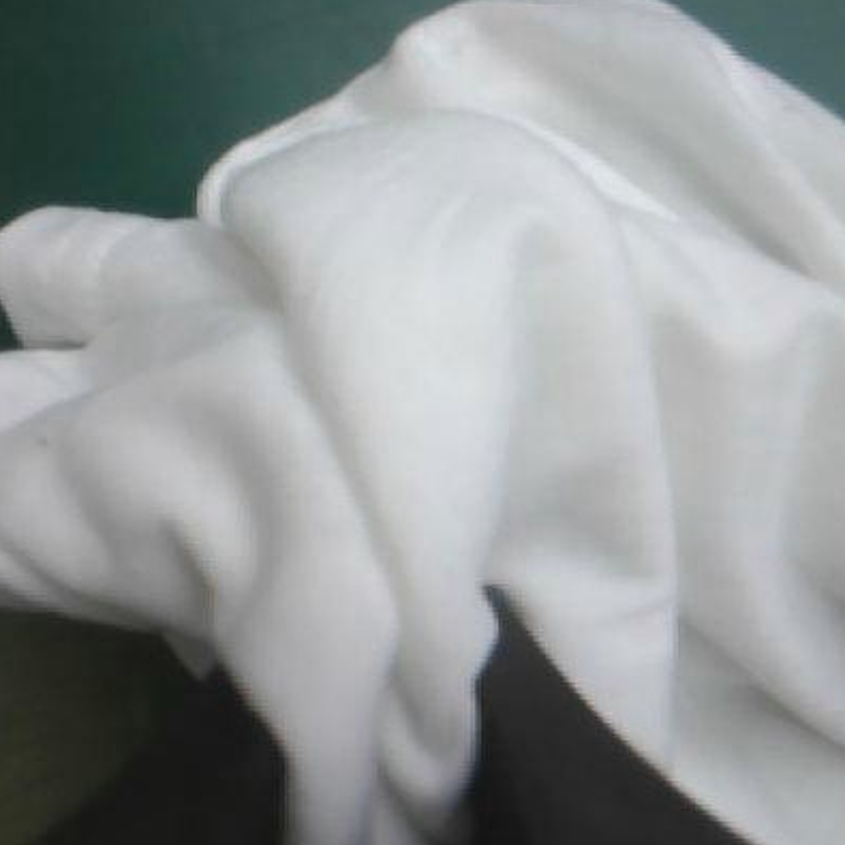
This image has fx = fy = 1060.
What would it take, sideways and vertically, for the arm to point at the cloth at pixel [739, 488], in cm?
4.4 centimetres to the right and 1.1 centimetres up
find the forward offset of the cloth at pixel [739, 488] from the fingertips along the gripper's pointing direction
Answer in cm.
About 2.1 centimetres
